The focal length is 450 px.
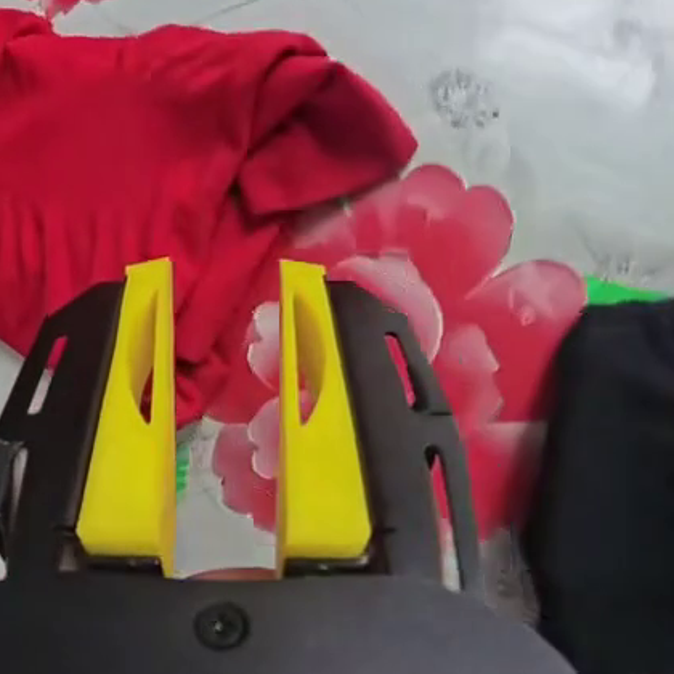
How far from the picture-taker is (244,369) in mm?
213

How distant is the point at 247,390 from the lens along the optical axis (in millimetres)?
214

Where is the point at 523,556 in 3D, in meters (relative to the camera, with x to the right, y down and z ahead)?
(0.094, 0.103, 0.201)

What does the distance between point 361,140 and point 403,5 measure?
0.086 metres

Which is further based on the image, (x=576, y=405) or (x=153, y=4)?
(x=153, y=4)

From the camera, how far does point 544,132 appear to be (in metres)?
0.196

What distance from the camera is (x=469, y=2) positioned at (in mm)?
195

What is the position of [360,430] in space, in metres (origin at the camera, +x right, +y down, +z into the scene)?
(0.004, 0.016, 0.080)

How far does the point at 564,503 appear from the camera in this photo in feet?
0.567

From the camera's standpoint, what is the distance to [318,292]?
105 mm

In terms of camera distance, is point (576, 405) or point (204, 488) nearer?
point (576, 405)

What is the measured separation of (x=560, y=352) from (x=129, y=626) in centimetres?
19.1

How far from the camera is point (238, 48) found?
184 mm

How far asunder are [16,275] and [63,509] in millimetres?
220

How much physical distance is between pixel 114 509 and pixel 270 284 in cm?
15.8

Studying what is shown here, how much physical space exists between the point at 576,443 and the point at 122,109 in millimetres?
267

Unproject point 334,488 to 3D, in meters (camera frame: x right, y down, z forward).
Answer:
(0.000, 0.024, 0.071)

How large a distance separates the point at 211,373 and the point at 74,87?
18.0 cm

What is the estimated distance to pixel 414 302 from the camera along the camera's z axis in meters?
0.204

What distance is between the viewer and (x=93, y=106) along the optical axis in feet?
0.655
